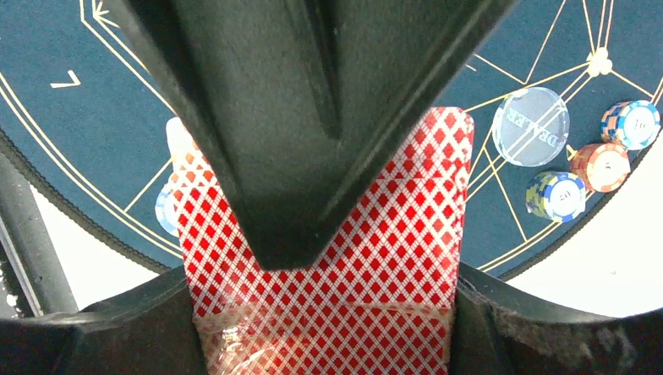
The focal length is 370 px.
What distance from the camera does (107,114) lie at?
0.241 metres

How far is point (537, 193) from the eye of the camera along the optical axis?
29.6 cm

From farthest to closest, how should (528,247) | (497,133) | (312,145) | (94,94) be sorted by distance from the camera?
(528,247) > (497,133) > (94,94) > (312,145)

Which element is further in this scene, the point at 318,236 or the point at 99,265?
the point at 99,265

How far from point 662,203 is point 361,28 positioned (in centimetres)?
42.0

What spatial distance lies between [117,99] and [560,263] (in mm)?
382

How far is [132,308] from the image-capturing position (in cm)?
7.2

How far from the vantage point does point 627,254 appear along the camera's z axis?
342mm

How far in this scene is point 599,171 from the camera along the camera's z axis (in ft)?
0.986

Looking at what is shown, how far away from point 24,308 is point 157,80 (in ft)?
0.962

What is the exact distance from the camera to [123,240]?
0.828ft

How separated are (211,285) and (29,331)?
4.7 cm

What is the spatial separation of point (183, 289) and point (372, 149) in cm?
5.7

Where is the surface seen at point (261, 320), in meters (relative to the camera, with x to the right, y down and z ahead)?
(-0.017, 0.032, 0.088)

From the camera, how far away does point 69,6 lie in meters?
0.229

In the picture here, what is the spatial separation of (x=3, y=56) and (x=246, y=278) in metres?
0.254

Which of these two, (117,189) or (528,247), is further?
(528,247)

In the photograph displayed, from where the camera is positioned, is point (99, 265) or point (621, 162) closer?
point (99, 265)

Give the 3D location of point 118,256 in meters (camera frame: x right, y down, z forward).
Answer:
(-0.152, 0.049, 0.257)

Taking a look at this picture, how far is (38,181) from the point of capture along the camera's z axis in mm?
238

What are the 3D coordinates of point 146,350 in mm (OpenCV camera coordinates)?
(-34, 30, 66)

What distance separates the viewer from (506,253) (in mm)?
313

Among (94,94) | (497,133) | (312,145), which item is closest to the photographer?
(312,145)
